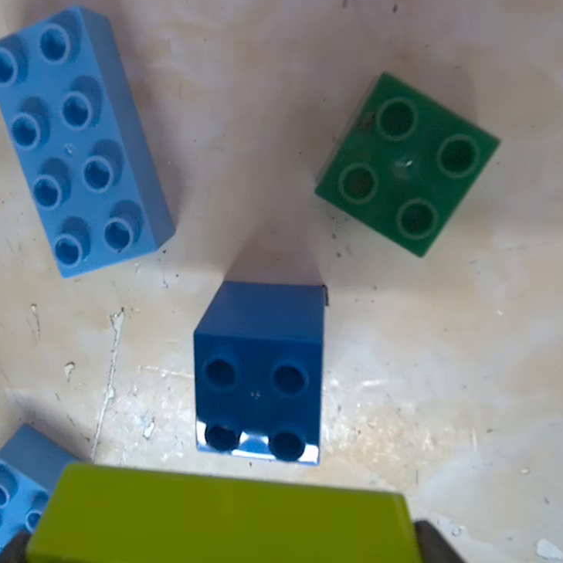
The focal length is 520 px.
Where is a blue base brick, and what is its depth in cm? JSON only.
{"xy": [256, 341], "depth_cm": 12.5}
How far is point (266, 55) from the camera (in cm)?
14.6
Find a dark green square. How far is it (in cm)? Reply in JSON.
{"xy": [421, 164], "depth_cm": 12.8}
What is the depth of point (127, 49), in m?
0.153
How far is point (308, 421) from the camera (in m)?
0.128
